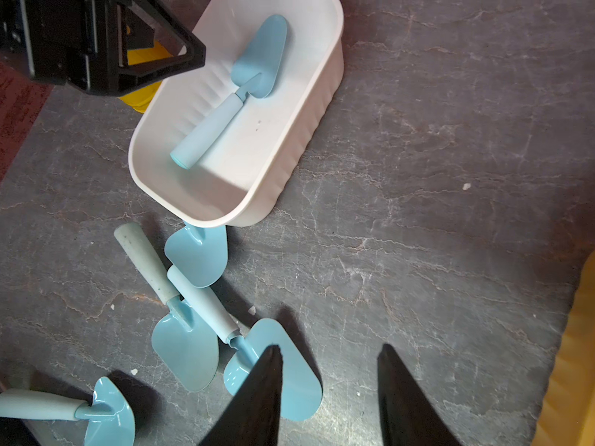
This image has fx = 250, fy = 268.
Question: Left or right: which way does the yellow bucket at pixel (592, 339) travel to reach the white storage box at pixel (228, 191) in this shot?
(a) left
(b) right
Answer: (a)

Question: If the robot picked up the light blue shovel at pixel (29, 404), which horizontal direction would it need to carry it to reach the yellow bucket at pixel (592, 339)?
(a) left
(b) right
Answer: (b)

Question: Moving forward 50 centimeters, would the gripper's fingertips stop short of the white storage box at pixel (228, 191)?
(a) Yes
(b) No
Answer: (b)

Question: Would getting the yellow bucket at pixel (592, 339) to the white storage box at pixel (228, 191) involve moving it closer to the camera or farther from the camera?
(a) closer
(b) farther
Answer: (b)

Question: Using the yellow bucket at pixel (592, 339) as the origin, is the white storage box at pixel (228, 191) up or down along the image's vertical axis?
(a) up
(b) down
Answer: (a)

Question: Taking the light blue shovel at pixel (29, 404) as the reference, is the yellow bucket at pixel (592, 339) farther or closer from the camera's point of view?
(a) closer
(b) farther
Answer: (a)

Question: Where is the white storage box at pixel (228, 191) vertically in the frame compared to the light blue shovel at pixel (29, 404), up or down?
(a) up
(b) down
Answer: (a)

